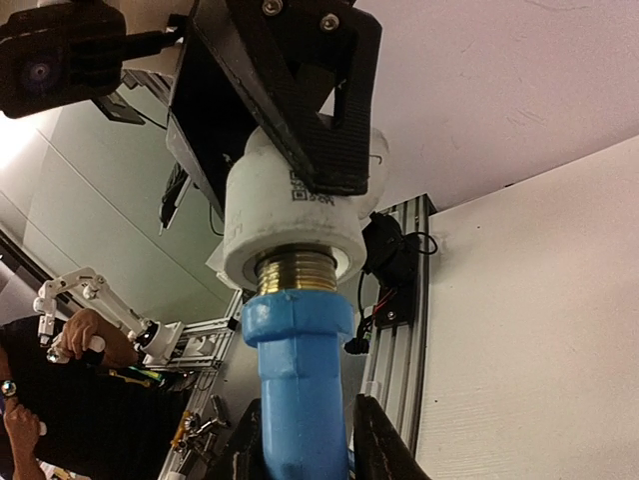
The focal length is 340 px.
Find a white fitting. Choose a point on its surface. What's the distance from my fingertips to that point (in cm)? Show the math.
Where the fingertips would meet: at (319, 412), depth ≈ 9.4 cm
White fitting: at (274, 212), depth ≈ 7.7 cm
Ahead = object depth - fingertip depth = 7.7 - 9.4 = -1.7 cm
Right of the fingertips ≈ -1.1 cm
Down from the fingertips ≈ -5.7 cm
Straight-line distance = √(ahead² + right² + down²) = √((-1.7)² + (-1.1)² + (-5.7)²) = 6.0 cm
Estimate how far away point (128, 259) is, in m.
1.95
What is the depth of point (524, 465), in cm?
27.3
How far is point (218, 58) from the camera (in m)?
0.09
